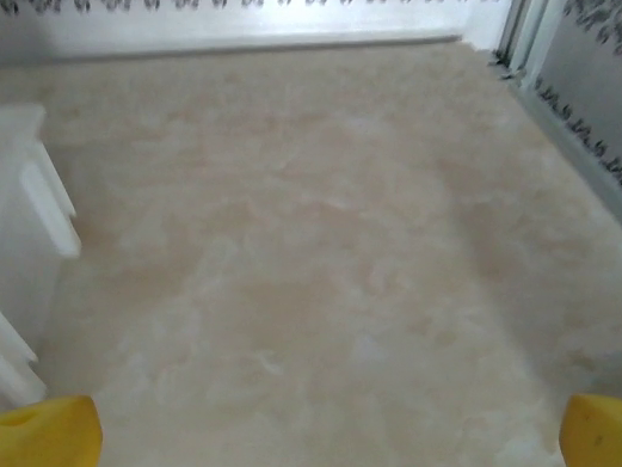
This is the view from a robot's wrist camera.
Say the depth of pixel (x=565, y=376). (Unit: millimeters) A rough figure will do. -> 226 mm.
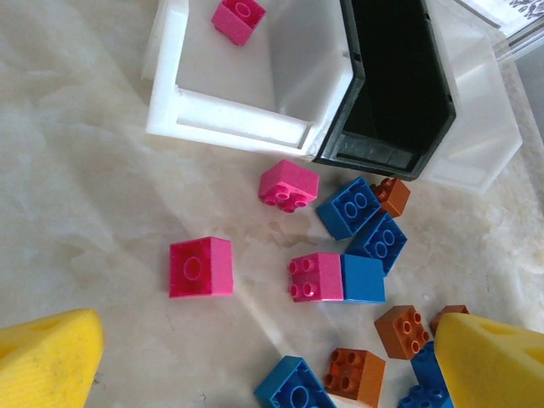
Say the depth of pixel (x=484, y=165). (Unit: millimeters) A rough figure will do. -> 363 mm.
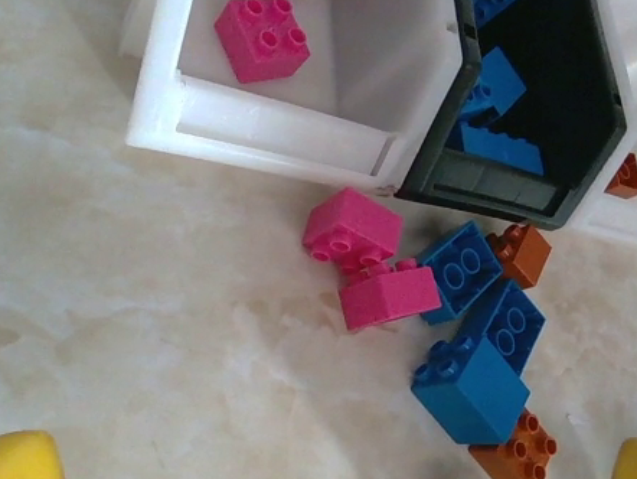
Say the depth of pixel (x=358, y=381). (Unit: millimeters) A rough figure will do. -> 256 mm.
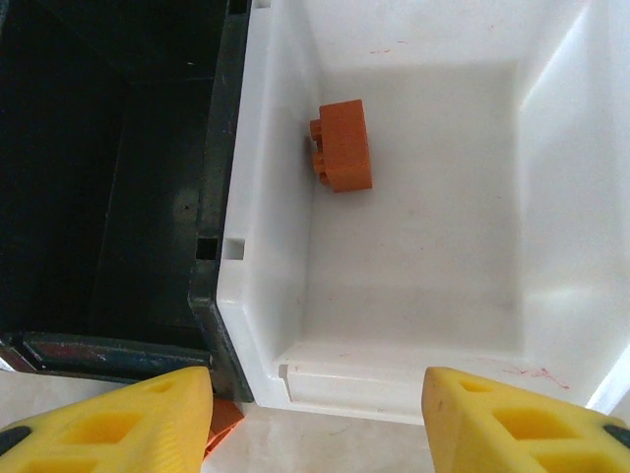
Say the depth of pixel (x=427, y=331). (Unit: millimeters) A rough figure will do. -> 176 mm.
